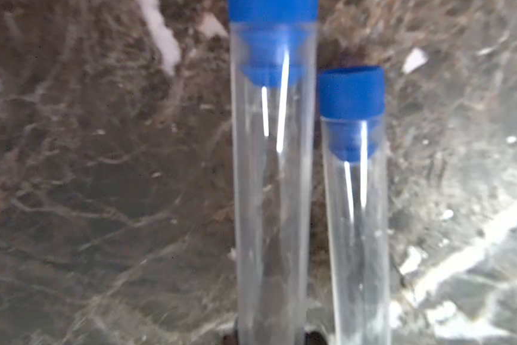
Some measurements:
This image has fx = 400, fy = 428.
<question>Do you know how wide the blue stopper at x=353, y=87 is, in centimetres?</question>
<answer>approx. 1.5 centimetres</answer>
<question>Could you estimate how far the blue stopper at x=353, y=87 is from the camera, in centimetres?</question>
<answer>approx. 9.2 centimetres</answer>
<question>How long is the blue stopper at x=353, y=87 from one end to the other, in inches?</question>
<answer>approx. 0.9 inches</answer>
